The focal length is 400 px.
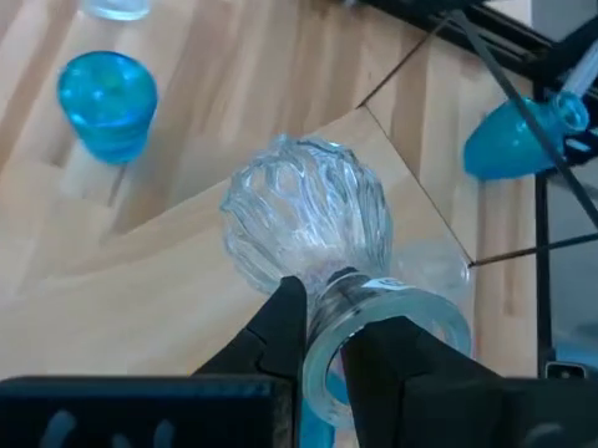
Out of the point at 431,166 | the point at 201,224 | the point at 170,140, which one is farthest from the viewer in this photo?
the point at 431,166

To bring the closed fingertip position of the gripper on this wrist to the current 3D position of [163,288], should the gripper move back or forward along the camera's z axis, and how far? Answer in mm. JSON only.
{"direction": "forward", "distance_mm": 196}

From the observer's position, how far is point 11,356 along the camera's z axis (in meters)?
0.260

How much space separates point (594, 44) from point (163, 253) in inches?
23.99

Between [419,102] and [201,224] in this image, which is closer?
[201,224]

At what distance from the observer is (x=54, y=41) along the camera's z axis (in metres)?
0.368

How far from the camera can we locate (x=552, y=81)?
60.0cm

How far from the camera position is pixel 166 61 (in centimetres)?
40.4

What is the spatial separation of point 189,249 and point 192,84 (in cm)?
18.6

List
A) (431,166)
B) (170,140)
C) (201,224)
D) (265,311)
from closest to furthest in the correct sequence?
(265,311) → (201,224) → (170,140) → (431,166)

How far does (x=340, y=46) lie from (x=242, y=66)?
13.4cm

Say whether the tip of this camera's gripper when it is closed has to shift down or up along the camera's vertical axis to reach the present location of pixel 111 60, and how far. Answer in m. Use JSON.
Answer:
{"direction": "up", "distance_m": 0.139}

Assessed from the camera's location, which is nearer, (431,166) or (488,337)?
(488,337)

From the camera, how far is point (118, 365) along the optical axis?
28.1 cm

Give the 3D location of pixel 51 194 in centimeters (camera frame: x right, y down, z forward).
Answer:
(-20.9, -2.5, 33.4)

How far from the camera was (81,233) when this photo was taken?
0.335m

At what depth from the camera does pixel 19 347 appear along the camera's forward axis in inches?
10.32

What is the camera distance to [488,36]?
23.12 inches

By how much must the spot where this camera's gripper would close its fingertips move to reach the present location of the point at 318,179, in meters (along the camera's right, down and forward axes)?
(-0.001, -0.035, 0.027)

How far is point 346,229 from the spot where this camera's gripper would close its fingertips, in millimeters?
26

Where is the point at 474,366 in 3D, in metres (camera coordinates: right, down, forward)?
(0.027, 0.022, 0.063)

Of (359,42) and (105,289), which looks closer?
(105,289)

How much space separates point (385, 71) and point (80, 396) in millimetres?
535

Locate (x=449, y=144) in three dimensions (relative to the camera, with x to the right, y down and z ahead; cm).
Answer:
(19.1, -10.0, 51.8)

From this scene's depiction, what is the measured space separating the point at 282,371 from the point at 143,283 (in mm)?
269

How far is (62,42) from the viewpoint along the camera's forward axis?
371 mm

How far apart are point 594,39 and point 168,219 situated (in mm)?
596
